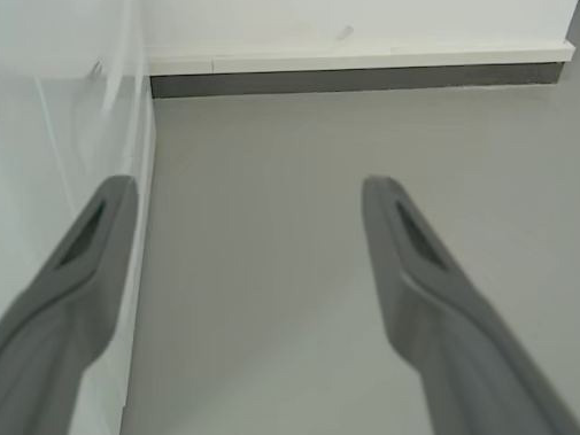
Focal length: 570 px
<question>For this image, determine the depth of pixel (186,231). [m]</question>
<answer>Around 0.725 metres.</answer>
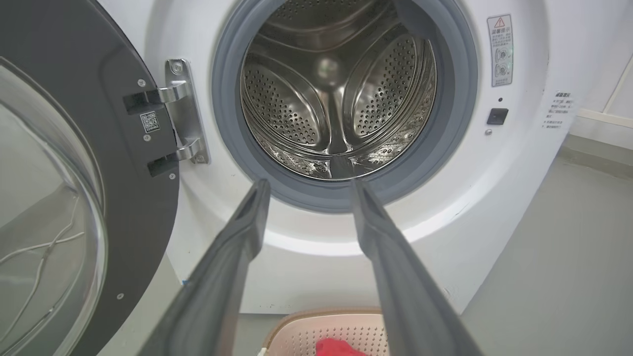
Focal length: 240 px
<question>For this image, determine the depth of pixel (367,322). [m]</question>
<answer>Around 0.442 metres.</answer>
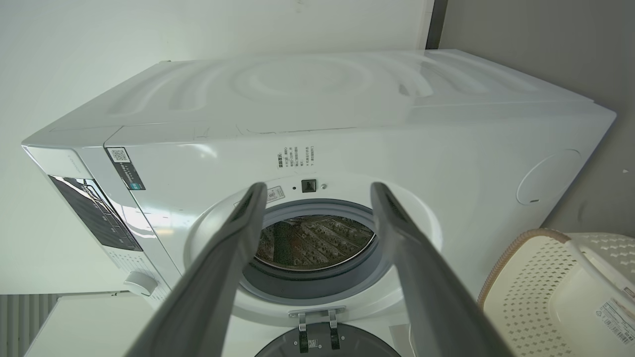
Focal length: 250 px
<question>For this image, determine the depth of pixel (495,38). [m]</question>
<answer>Around 0.580 metres.</answer>
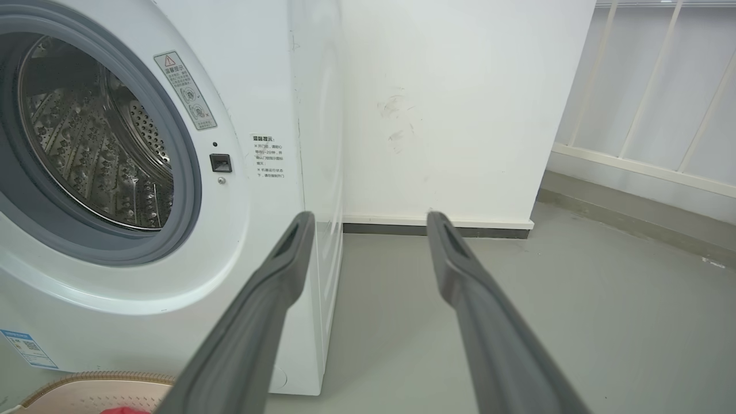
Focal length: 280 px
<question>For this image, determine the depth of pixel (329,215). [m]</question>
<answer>Around 0.552 metres.</answer>
